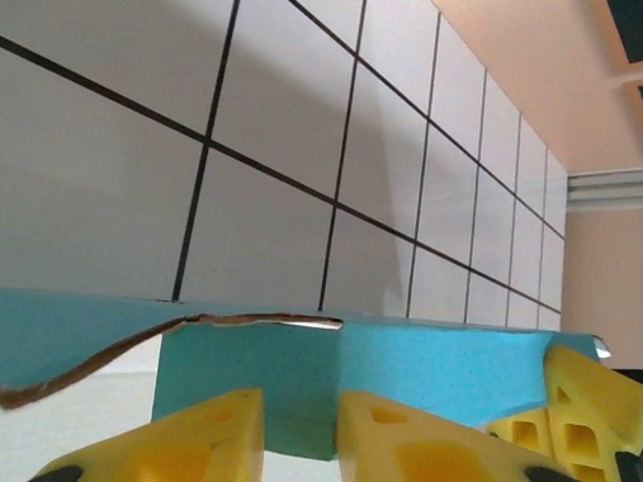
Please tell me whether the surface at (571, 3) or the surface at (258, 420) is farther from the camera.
the surface at (571, 3)
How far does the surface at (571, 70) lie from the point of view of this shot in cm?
47.6cm
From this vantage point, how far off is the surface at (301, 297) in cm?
28.2cm
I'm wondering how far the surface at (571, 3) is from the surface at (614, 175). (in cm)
36.6cm
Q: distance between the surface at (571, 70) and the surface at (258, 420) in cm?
49.9cm
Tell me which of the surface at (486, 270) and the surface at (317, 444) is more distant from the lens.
the surface at (486, 270)
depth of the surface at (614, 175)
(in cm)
68.5cm
